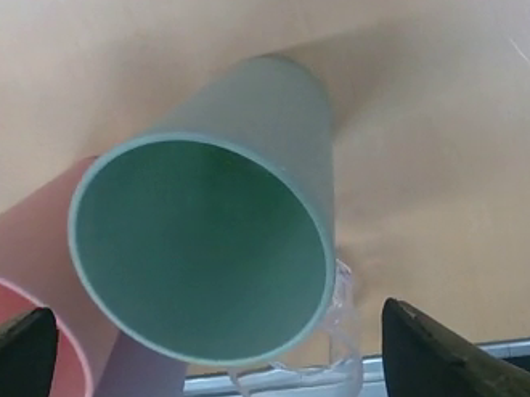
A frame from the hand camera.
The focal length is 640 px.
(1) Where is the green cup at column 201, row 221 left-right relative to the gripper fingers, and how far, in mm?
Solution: 10 mm to the left
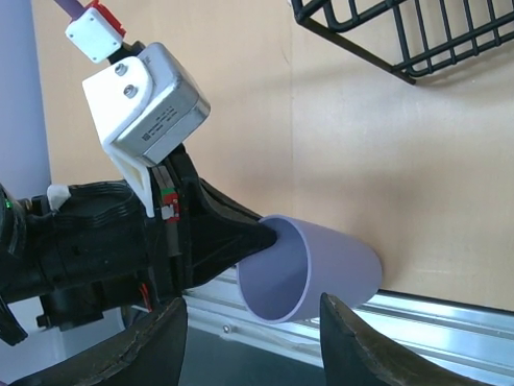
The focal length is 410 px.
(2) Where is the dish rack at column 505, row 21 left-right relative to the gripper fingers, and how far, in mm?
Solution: 150 mm to the right
